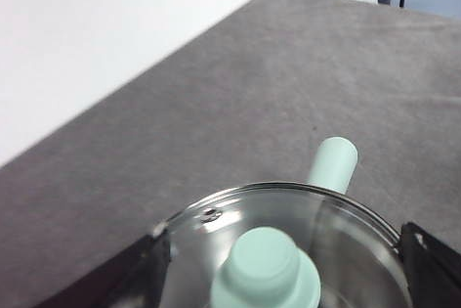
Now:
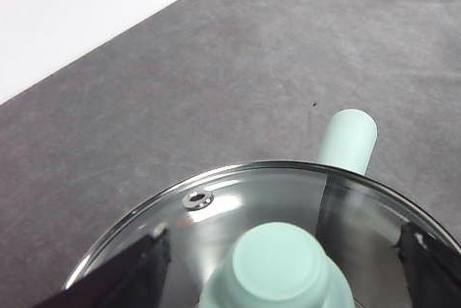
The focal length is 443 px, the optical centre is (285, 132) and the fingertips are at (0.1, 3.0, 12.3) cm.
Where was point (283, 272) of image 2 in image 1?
[266, 259]
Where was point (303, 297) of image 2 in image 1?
[281, 276]
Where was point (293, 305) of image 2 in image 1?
[274, 282]
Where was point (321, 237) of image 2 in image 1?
[308, 241]
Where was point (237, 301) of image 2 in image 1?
[235, 281]
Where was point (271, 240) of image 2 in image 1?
[258, 238]
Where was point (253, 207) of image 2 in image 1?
[253, 219]
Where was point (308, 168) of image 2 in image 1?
[296, 188]
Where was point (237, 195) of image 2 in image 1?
[241, 209]
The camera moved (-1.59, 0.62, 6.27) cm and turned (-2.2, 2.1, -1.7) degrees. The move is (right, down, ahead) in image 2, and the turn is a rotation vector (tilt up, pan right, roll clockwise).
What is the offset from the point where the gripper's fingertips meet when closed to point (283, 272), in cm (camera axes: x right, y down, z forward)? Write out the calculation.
Match in image 1: (266, 259)
Lens distortion: small
Corrected for the turn = (266, 259) rotated by (2.2, -2.1, 1.7) degrees = (246, 240)
Shift in x = 246 − 283 = -37 px
Pixels from centre = 246 − 285 = -39 px
Depth = (focal length × move right − pixels from centre × move ahead) ÷ shift = (443 × (-1.59) − (-39) × 6.27) ÷ (-37) = (-704.37 − (-244.53)) ÷ (-37) = -459.84 ÷ (-37) = 12.4 cm
Right of the camera = (x − centre x) × depth ÷ focal length = (283 − 285) × 12.4 ÷ 443 = -0.1 cm
Down from the camera = (y − centre y) × depth ÷ focal length = (272 − 132) × 12.4 ÷ 443 = 3.9 cm
From the fingertips = (right, down, depth) − fingertips = (-0.1, 3.9, 12.4) − (0.1, 3.0, 12.3) = (-0.2, 0.9, 0.1) cm
Between the fingers? yes
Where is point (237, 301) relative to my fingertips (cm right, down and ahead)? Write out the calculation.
Match in image 1: (235, 281)
Lens distortion: small
Corrected for the turn = (235, 281) rotated by (2.2, -2.1, 1.7) degrees = (215, 261)
Shift in y = 261 − 301 = -40 px
Pixels from centre = 261 − 132 = 129 px
Depth = (focal length × move down − pixels from centre × move ahead) ÷ shift = (443 × 0.62 − 129 × 6.27) ÷ (-40) = (274.66 − 808.83) ÷ (-40) = -534.17 ÷ (-40) = 13.4 cm
Right of the camera = (x − centre x) × depth ÷ focal length = (237 − 285) × 13.4 ÷ 443 = -1.5 cm
Down from the camera = (y − centre y) × depth ÷ focal length = (301 − 132) × 13.4 ÷ 443 = 5.1 cm
From the fingertips = (right, down, depth) − fingertips = (-1.5, 5.1, 13.4) − (0.1, 3.0, 12.3) = (-1.6, 2.1, 1.1) cm
Between the fingers? no
